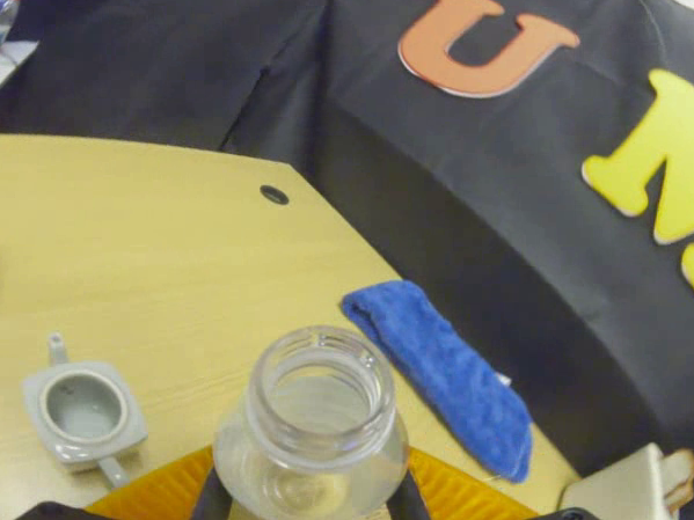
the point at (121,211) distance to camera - 34.3 centimetres
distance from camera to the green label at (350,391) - No green label in view
